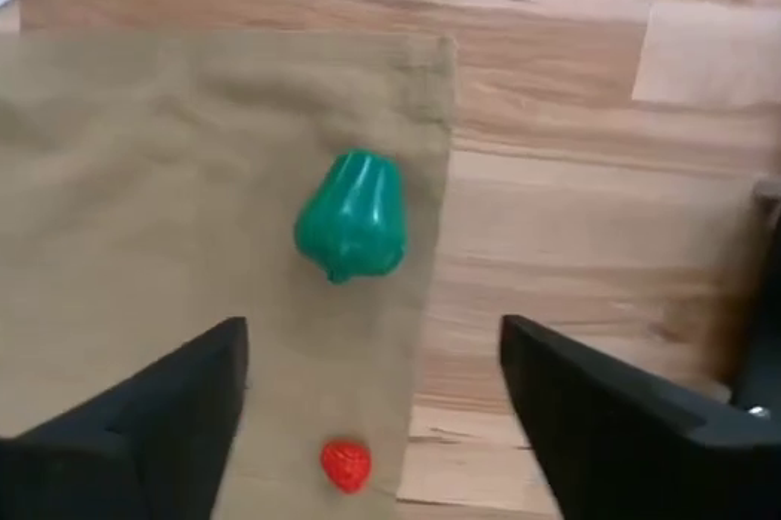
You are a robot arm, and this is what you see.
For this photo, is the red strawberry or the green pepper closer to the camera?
green pepper
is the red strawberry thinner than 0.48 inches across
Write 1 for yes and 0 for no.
0
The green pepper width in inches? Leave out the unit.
1.9
